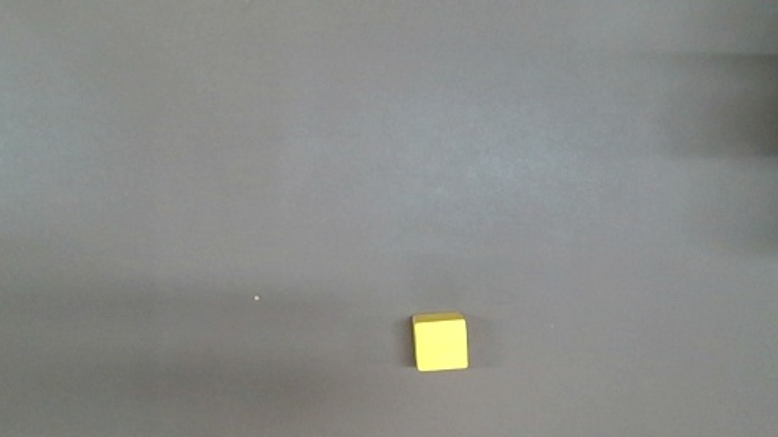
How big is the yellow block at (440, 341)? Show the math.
Physical span ≈ 5.6 cm
Opposite edges: (438, 313), (442, 370)
Span in pixels = √((442 − 438)² + (370 − 313)²) = 57 px
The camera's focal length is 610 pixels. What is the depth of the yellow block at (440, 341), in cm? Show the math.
Depth = focal length × physical span ÷ span in pixels = 610 × 5.6 ÷ 57 = 59.9 cm
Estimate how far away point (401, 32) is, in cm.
60.7
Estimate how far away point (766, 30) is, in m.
0.603
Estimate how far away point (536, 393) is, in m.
0.651
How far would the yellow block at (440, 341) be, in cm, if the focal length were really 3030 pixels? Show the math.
Depth = focal length × physical span ÷ span in pixels = 3030 × 5.6 ÷ 57 = 297.7 cm
